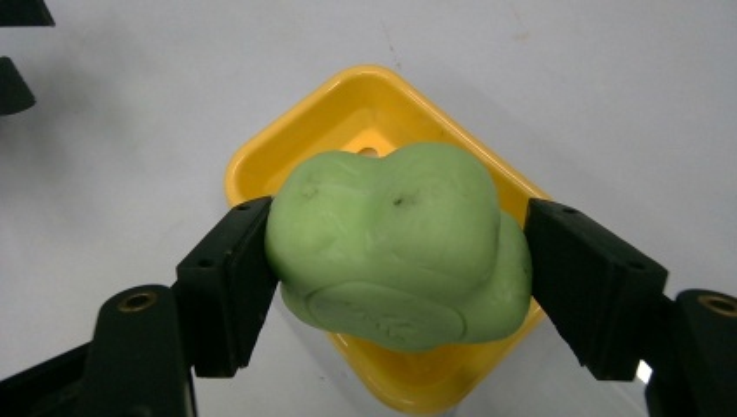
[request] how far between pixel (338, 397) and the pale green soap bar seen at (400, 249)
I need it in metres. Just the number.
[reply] 0.113
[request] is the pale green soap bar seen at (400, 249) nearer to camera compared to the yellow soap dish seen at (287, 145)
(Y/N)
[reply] Y
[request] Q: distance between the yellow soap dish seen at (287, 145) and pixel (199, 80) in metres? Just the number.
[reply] 0.101
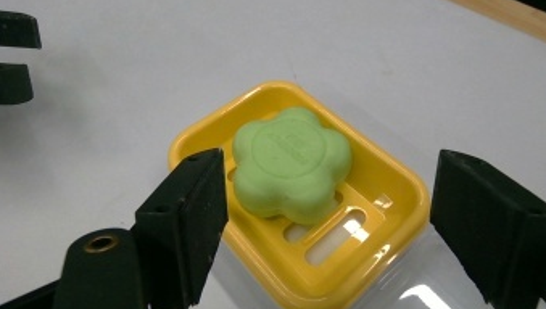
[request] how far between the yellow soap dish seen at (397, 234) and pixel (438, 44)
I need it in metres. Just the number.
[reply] 0.203
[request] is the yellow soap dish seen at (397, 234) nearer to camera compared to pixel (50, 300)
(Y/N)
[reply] N
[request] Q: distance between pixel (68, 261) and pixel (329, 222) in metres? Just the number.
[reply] 0.147
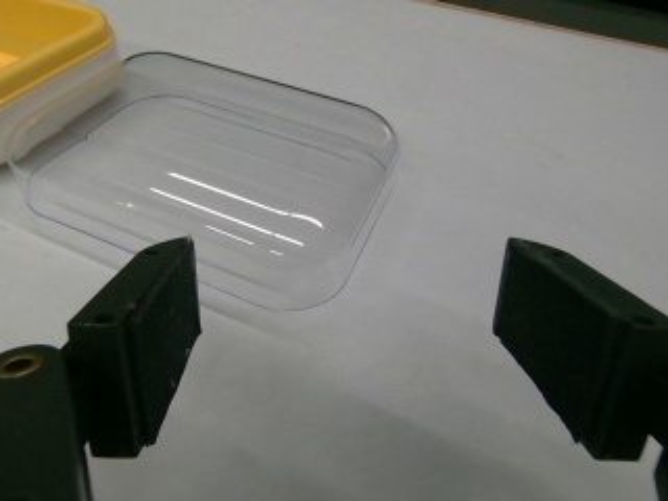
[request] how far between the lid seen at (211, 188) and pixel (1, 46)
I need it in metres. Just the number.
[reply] 0.145
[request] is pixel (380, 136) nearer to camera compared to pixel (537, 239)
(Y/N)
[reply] N
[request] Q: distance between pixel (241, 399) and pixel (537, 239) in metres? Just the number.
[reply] 0.127
